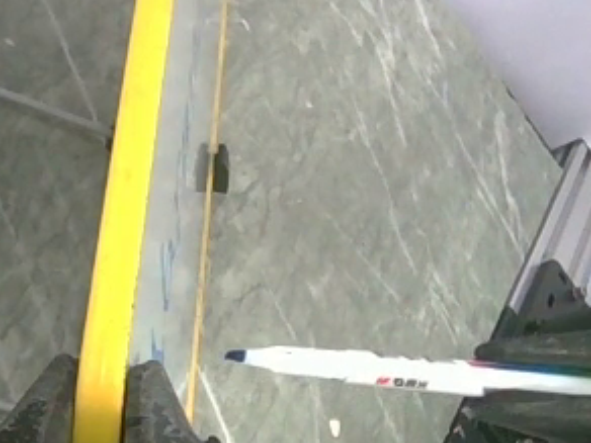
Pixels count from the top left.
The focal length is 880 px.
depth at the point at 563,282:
74.1 centimeters.
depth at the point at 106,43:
47.9 centimeters.
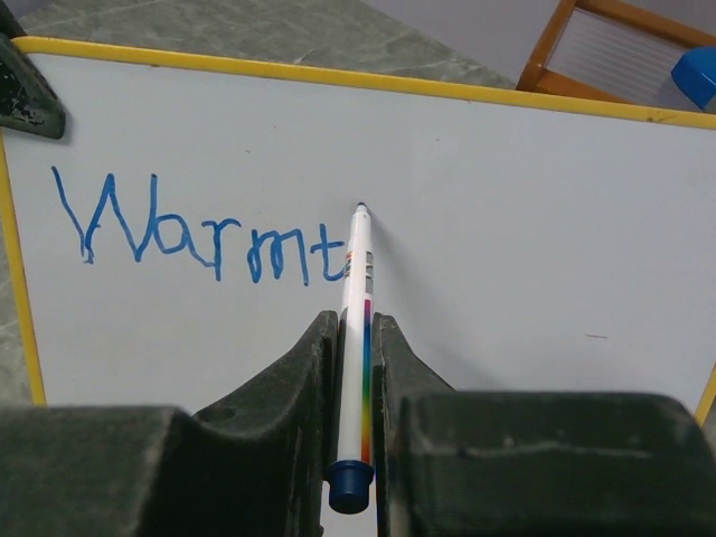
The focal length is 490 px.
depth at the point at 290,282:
22.6 centimeters.
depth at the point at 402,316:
22.9 centimeters.
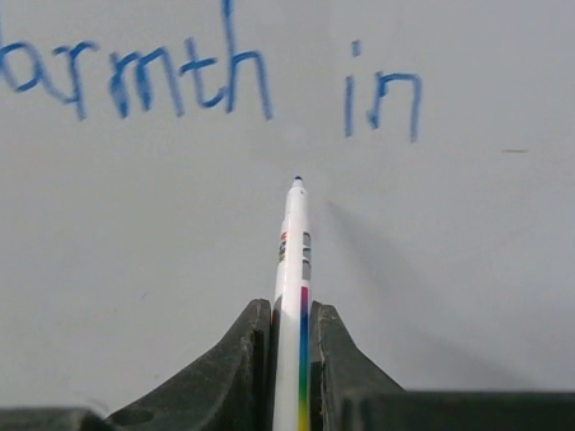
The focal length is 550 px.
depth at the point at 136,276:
26.0 centimeters.
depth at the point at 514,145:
23.1 centimeters.
